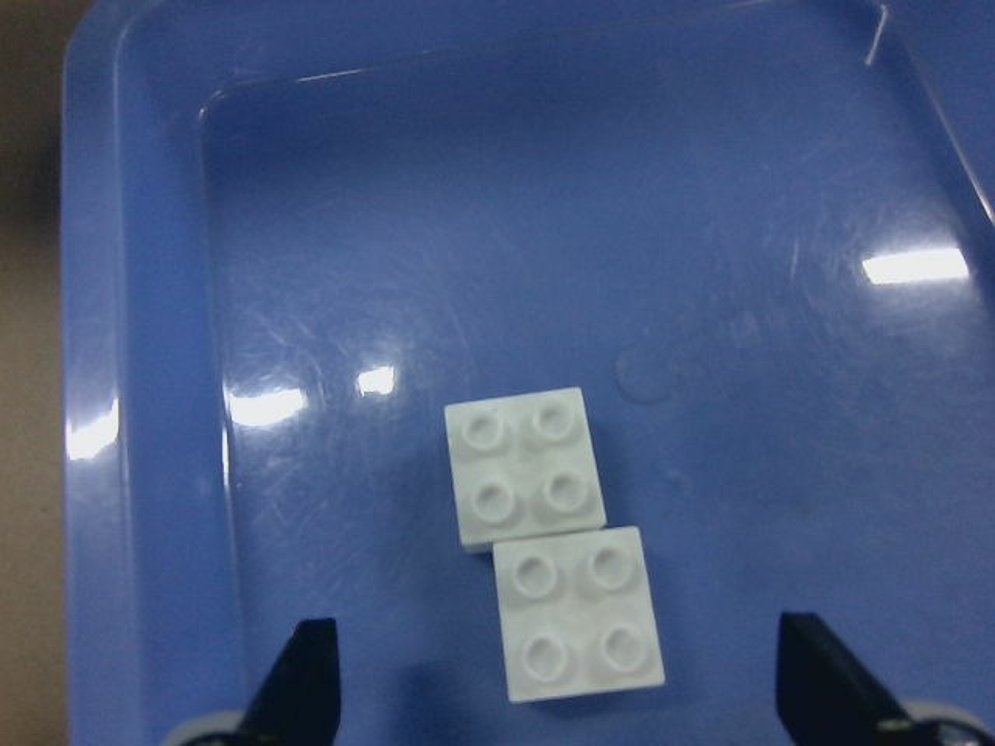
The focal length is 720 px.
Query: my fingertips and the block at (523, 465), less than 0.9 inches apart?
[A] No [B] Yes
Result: A
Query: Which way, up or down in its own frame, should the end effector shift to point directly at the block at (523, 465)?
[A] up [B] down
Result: A
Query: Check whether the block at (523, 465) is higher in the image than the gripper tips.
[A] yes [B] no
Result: A
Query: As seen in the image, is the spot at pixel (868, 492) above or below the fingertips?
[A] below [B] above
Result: B
